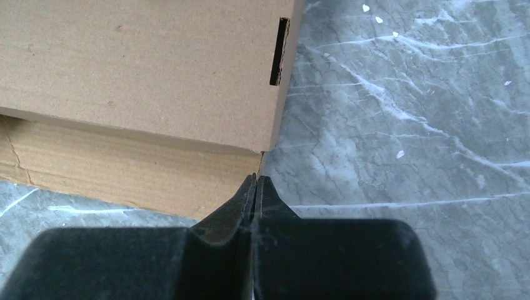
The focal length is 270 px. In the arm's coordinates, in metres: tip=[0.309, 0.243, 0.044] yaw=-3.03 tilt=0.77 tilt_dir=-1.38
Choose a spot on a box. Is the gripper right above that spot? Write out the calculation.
Box: at (144, 82)
Spot straight below the gripper: (265, 172)
Offset right in the image ≈ -0.050 m
Offset up in the image ≈ 0.051 m
Image right, in the arm's axes = (cos(yaw), sin(yaw)) = (cos(-3.03), sin(-3.03)) = (-0.994, -0.111)
Image up, in the arm's axes = (-sin(yaw), cos(yaw)) = (0.111, -0.994)
Move = offset right × image right + offset up × image up = -0.050 × (-0.994, -0.111) + 0.051 × (0.111, -0.994) = (0.055, -0.045) m
New position = tip + move = (0.309, 0.243) + (0.055, -0.045) = (0.364, 0.198) m
Distance to move = √(0.055² + (-0.045)²) = 0.071 m
Lined up (within 0.02 m)? 0.071 ≥ 0.02, so no
